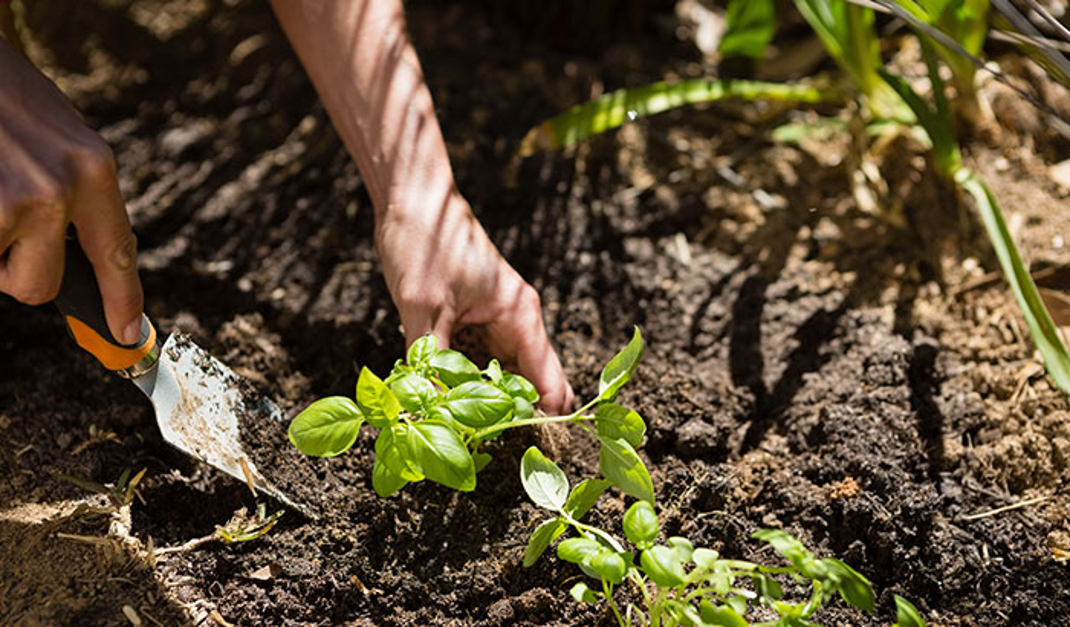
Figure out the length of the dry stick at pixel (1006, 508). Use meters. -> Roughly 0.052 m
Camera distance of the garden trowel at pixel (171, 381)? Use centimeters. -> Roughly 72.7 cm
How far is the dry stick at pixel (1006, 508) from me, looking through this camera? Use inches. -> Roughly 29.5 in
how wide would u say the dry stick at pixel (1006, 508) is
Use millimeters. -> Roughly 4 mm
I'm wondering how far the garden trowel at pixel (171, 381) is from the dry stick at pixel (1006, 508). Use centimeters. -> Roughly 46.8 cm
